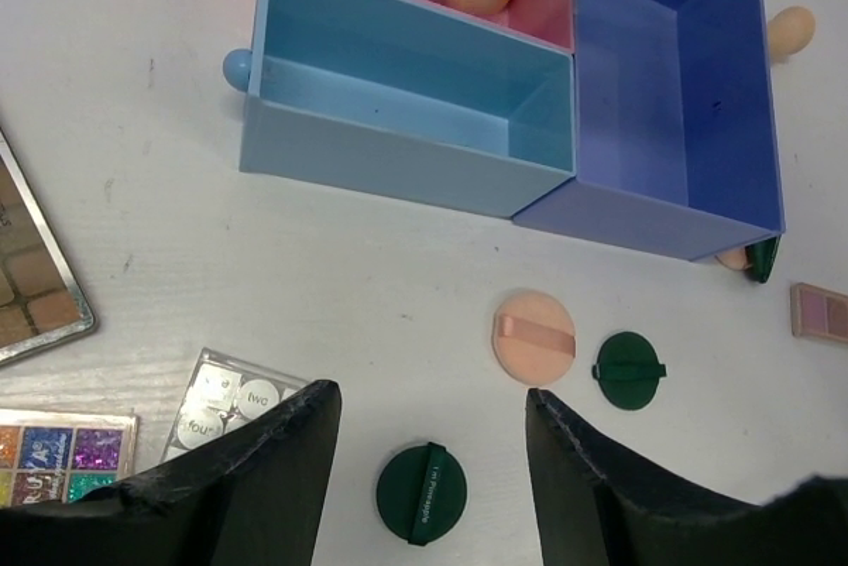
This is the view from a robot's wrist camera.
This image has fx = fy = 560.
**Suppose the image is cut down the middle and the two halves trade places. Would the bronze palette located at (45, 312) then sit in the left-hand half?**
no

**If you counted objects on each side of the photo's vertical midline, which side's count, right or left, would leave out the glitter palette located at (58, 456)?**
right

